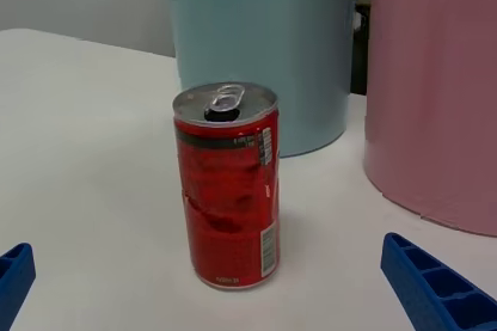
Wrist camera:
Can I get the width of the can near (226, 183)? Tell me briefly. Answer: The width across the can near (226, 183) works out to 4.8 centimeters.
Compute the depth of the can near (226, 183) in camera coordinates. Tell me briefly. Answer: In this image, the depth of the can near (226, 183) is roughly 22.2 centimeters.
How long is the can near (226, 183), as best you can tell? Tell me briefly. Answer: The actual length of the can near (226, 183) is close to 11.1 centimeters.
